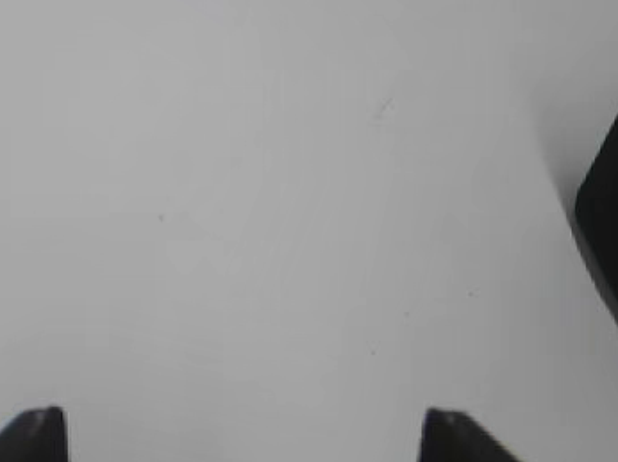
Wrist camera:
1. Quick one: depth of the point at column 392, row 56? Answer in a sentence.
The depth at the point at column 392, row 56 is 531 millimetres.
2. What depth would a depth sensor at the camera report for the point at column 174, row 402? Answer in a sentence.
The z-distance from the camera to the point at column 174, row 402 is 345 millimetres.
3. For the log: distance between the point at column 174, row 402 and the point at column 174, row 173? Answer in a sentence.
The 3D distance between the point at column 174, row 402 and the point at column 174, row 173 comes to 138 millimetres.
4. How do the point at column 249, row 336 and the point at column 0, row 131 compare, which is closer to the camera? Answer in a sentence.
In the depth comparison of the point at column 249, row 336 and the point at column 0, row 131, the closer one is the point at column 249, row 336.
